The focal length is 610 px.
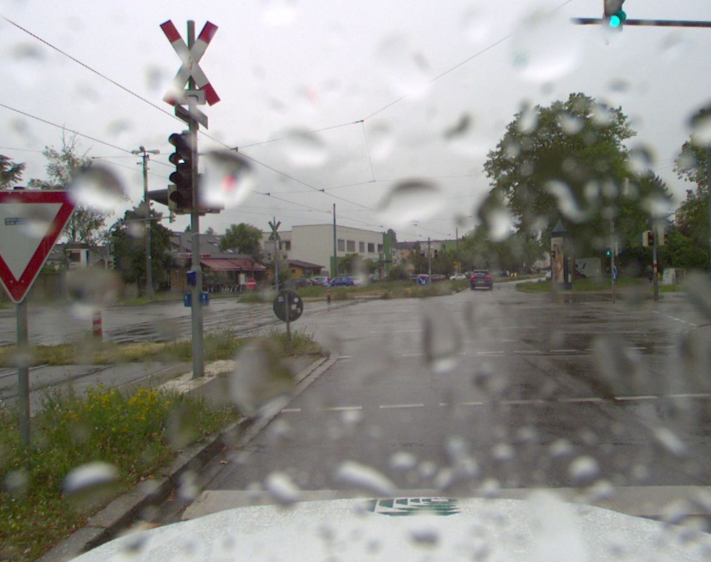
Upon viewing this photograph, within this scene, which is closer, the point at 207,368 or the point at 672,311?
the point at 207,368

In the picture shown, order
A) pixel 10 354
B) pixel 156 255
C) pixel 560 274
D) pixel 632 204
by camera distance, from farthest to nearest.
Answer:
pixel 156 255 > pixel 632 204 > pixel 560 274 > pixel 10 354

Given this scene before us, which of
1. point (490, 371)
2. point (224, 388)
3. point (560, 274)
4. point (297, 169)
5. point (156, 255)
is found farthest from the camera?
point (156, 255)

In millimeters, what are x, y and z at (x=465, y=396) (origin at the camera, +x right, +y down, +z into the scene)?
(1336, 1361, 7205)

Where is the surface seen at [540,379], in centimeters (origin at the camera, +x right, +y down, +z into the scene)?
(253, 132, 812)

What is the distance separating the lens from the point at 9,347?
1418 centimetres

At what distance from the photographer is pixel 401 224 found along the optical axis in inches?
1417

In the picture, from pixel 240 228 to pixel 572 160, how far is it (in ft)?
125

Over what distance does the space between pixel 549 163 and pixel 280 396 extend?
148 feet

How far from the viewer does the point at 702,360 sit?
9286 mm

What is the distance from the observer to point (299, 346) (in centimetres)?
1135

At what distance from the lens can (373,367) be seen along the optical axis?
31.5ft

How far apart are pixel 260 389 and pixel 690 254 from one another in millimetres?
69226

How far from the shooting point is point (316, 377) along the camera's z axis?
8.91 meters

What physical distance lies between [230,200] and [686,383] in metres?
6.86

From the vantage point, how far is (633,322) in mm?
15682

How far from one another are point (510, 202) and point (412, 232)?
868 inches

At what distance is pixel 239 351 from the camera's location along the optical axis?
1131 cm

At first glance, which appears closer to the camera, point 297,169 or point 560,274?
point 297,169

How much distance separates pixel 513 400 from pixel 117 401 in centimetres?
425

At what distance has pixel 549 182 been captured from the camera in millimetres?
48695

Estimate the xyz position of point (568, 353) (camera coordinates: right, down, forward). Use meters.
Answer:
(3.78, 1.27, 10.51)

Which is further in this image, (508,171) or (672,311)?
(508,171)
